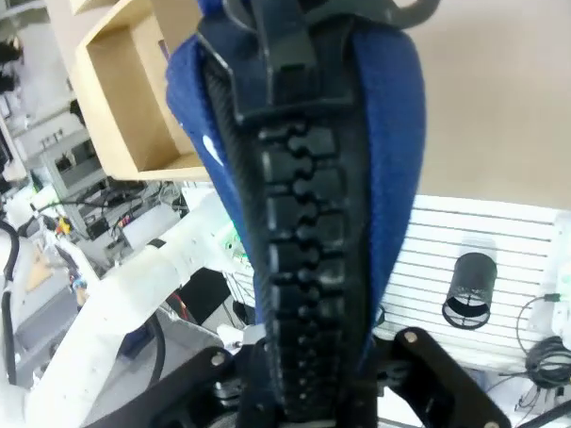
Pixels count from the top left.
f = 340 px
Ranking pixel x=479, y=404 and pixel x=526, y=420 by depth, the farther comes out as pixel x=526, y=420.
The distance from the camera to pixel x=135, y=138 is 477 mm.
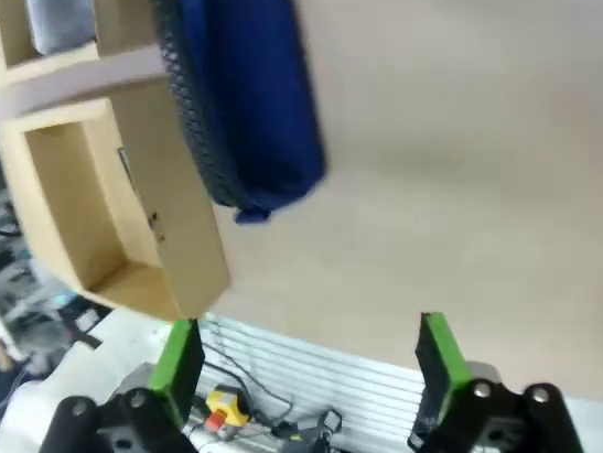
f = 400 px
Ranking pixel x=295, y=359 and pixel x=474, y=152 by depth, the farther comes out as pixel x=295, y=359.
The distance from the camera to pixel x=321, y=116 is 301 mm.
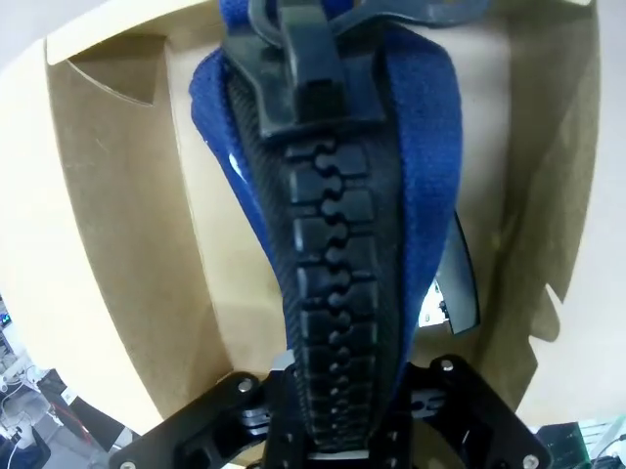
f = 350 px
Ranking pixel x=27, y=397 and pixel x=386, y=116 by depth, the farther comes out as pixel x=27, y=397.
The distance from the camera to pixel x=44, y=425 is 1575 mm.
